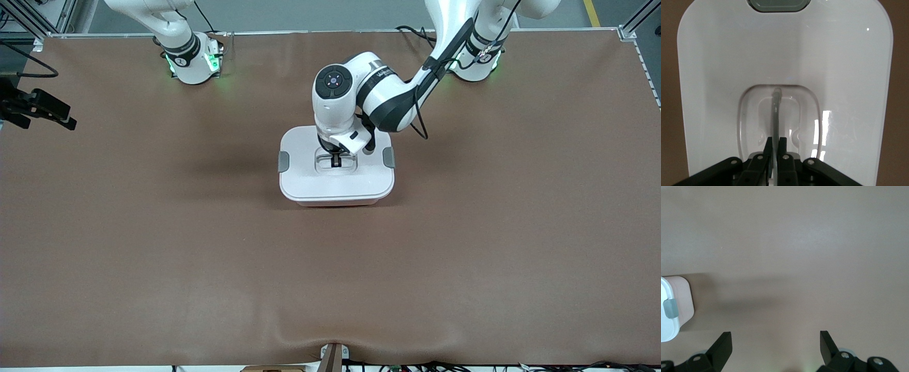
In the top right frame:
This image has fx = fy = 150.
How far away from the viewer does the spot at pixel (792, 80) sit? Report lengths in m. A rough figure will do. approximately 0.16 m
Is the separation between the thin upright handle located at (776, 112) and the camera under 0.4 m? yes
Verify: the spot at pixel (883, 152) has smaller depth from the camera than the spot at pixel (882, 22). no
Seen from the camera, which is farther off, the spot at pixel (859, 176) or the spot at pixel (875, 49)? the spot at pixel (859, 176)
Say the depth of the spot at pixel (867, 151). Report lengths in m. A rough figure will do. approximately 0.17 m
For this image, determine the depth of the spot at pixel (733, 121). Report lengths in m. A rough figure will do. approximately 0.17 m
